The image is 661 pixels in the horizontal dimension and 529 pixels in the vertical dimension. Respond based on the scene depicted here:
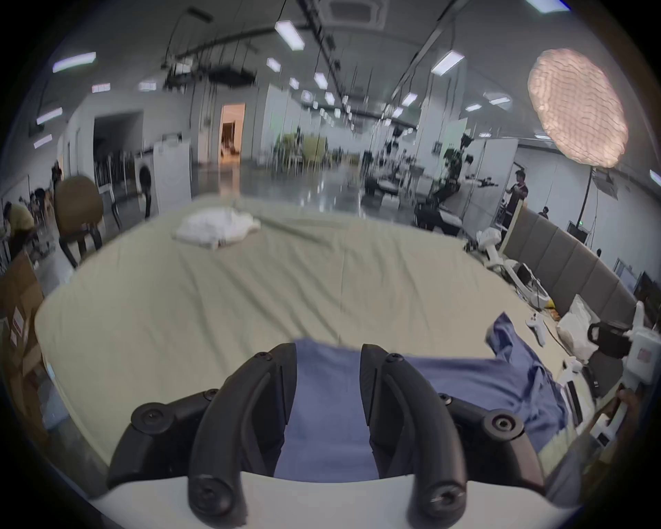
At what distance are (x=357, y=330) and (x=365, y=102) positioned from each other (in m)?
7.492

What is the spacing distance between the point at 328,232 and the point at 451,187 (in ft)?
8.010

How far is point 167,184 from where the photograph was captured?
159.9 cm

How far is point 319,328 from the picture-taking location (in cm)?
35.6

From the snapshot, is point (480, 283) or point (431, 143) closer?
point (480, 283)

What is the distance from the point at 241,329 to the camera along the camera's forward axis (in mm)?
319

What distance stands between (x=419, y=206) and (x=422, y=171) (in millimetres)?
1458

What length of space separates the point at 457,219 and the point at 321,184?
9.371ft

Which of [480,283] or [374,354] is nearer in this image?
[374,354]

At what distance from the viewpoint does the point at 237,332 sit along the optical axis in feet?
1.021

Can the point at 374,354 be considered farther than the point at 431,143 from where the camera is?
No

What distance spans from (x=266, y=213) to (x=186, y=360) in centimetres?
70.0

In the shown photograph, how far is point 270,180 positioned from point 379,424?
4.383m

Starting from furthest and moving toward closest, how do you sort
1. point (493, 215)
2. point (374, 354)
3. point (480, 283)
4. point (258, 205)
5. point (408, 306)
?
point (493, 215)
point (258, 205)
point (480, 283)
point (408, 306)
point (374, 354)

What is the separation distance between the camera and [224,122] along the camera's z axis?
4.958 meters

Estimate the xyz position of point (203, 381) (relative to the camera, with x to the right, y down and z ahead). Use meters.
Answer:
(-0.193, 0.177, 0.220)

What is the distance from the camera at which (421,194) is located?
12.486 feet

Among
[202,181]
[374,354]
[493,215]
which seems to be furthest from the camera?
[202,181]

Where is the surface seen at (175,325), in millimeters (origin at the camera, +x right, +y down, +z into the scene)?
(-298, 116, 284)

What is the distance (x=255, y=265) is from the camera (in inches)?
19.08

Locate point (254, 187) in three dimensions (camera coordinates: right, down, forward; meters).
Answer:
(-1.428, -1.451, 3.268)

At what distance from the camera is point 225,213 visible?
0.647 meters

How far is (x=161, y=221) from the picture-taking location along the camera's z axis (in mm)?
622
